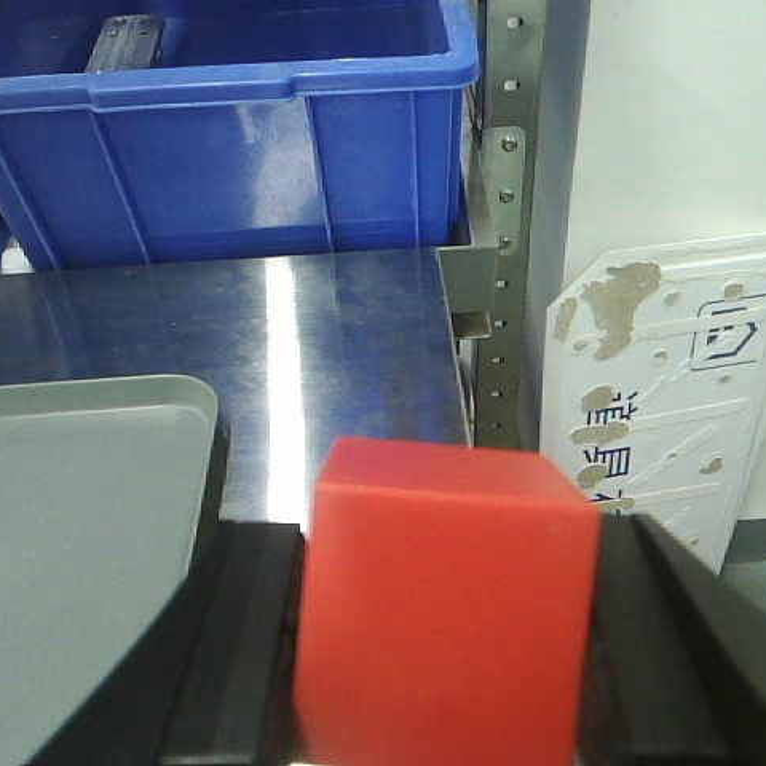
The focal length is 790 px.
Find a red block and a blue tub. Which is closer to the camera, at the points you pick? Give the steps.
Red block: at (450, 570), depth ≈ 8.8 cm
Blue tub: at (294, 126), depth ≈ 50.9 cm
Depths: 8.8 < 50.9
Closer to the camera: red block
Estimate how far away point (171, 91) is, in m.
0.472
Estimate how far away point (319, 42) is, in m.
0.798
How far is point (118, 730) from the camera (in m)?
0.067
